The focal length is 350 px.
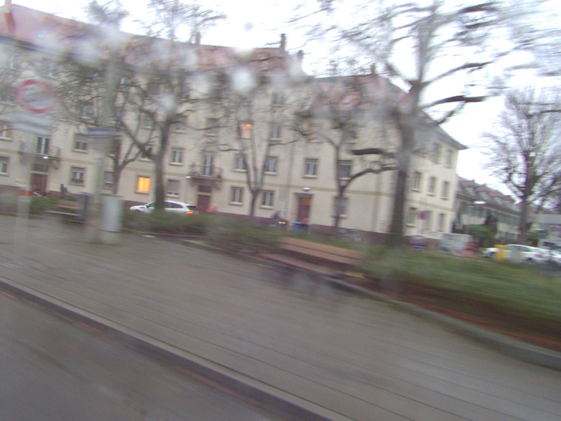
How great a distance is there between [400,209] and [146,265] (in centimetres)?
817

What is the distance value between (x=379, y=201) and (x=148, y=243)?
2110 cm

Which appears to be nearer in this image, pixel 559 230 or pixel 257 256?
pixel 257 256

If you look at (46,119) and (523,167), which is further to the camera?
(523,167)

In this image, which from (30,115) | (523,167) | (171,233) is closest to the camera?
(30,115)

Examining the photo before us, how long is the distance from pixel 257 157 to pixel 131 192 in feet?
41.6

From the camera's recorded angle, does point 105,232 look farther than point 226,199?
No

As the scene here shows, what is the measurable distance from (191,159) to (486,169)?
32.8 meters

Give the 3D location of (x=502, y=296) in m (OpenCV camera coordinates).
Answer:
(3.04, 1.14, 4.86)

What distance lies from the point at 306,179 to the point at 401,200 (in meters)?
19.2

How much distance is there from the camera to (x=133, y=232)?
11.7 m

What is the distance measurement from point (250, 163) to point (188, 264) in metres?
24.9

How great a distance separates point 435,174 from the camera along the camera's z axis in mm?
32593

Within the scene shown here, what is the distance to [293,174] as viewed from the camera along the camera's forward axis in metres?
31.0

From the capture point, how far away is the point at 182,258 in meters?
8.46

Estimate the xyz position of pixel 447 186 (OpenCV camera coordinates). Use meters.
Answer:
(16.31, -2.21, 34.66)

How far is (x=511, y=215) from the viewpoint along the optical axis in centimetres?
5839

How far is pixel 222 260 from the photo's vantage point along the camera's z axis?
921 centimetres

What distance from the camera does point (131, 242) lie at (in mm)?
9971

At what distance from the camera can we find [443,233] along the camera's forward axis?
2874 centimetres

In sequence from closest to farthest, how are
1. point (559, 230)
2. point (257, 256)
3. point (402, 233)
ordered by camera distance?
point (257, 256) < point (402, 233) < point (559, 230)

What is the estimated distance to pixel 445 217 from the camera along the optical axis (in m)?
34.7

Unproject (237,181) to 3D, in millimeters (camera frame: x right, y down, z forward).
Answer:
(-4046, -2598, 32372)
